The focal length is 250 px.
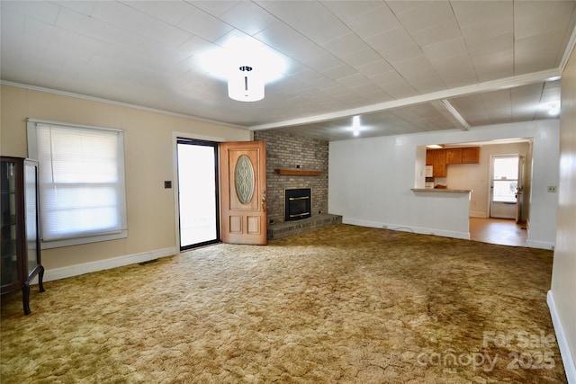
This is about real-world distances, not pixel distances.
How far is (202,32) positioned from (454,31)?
1893 millimetres

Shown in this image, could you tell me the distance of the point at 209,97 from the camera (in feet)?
11.2

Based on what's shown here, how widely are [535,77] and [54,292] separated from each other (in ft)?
18.6

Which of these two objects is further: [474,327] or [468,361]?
[474,327]

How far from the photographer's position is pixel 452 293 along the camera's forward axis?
2838 millimetres

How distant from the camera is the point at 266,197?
5297mm

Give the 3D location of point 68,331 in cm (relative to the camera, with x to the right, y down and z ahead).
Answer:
(-188, 119, 218)

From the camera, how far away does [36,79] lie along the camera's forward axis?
2.80 meters

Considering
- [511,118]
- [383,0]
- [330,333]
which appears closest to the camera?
[383,0]

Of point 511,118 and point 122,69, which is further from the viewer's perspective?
point 511,118

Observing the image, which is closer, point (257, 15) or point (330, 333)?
point (257, 15)

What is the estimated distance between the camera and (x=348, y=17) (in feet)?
5.73

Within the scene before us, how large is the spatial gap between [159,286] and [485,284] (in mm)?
3935

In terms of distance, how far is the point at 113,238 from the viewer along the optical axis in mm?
3682

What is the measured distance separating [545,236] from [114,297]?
689 cm

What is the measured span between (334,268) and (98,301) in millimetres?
2834

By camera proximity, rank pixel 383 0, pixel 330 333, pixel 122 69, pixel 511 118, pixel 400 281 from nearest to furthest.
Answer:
1. pixel 383 0
2. pixel 330 333
3. pixel 122 69
4. pixel 400 281
5. pixel 511 118

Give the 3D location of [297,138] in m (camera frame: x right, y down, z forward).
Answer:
(0.25, -1.38, 6.61)

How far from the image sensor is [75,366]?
1.77 metres

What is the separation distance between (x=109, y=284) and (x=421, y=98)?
460 centimetres

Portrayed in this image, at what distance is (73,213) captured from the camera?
3318mm

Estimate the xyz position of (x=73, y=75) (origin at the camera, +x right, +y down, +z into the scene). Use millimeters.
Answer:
(-2274, -1239, 2693)

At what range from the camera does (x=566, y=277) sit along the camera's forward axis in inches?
76.4
